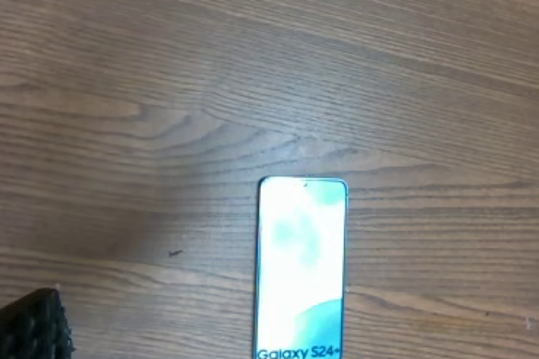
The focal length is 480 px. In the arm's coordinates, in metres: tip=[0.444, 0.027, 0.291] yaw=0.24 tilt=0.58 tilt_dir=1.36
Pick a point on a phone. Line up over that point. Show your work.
Phone: pixel (302, 203)
Spot straight below the gripper: (191, 211)
Gap right in the picture: about 0.089 m
Gap up in the picture: about 0.007 m
Picture right, in the arm's axes = (cos(yaw), sin(yaw)) = (cos(0.24), sin(0.24)) = (0.971, 0.238)
Picture up, in the arm's axes = (-sin(yaw), cos(yaw)) = (-0.238, 0.971)
Move = gap right * picture right + gap up * picture up = 0.089 * (0.971, 0.238) + 0.007 * (-0.238, 0.971) = (0.085, 0.028) m
Target = tip + move = (0.444, 0.027) + (0.085, 0.028) = (0.529, 0.055) m
Length of the move = sqrt(0.085^2 + 0.028^2) = 0.089 m
Lined up already (within 0.02 m)? 0.089 >= 0.02, so no
